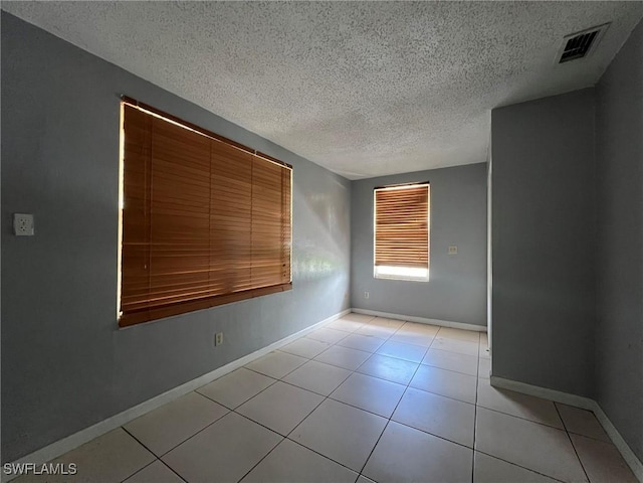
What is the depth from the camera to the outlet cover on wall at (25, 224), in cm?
140.9
